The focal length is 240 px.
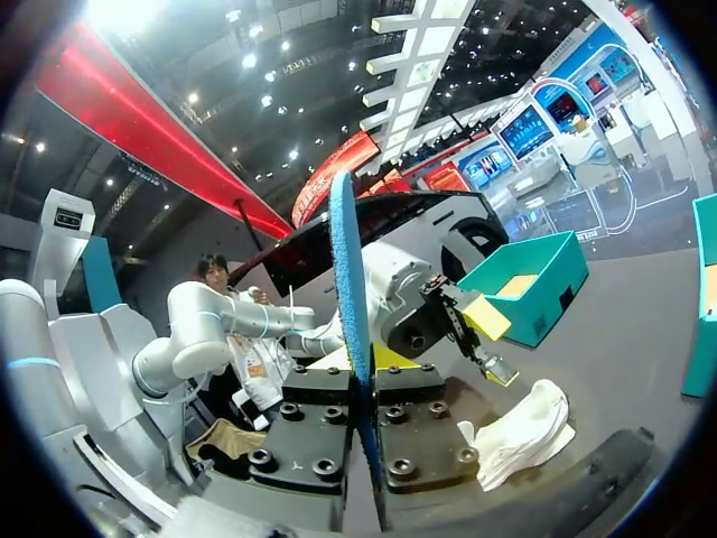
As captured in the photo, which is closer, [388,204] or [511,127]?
[388,204]

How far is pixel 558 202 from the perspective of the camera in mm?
3992

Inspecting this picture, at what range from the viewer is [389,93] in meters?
5.760

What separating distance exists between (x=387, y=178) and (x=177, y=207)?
6211 millimetres

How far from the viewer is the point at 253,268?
2.713m

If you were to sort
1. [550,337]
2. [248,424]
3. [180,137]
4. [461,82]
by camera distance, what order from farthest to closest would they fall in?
[461,82] > [180,137] > [248,424] > [550,337]

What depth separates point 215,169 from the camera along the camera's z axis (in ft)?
16.146

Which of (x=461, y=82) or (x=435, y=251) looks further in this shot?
(x=461, y=82)

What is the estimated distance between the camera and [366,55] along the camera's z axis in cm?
453.6

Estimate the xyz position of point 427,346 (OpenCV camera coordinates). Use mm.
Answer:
(82, 114, 282)

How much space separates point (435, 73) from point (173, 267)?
979.6cm

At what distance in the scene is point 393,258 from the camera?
401 millimetres

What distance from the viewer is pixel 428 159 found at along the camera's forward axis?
7.196 metres

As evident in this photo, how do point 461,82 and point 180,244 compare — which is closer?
point 180,244

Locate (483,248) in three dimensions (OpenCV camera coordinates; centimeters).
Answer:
(160.0, -13.2, 289.3)

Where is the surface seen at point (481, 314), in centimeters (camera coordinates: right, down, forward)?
(9.7, 4.7, 17.6)

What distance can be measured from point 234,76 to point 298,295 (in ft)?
16.620

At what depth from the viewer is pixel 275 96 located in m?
4.544

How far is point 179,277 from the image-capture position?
526.1 centimetres

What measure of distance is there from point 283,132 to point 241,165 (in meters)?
1.518

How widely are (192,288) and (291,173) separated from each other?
284.73 inches

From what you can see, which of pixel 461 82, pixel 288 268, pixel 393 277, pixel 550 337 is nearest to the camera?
pixel 393 277

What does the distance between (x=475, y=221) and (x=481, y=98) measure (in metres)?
7.106
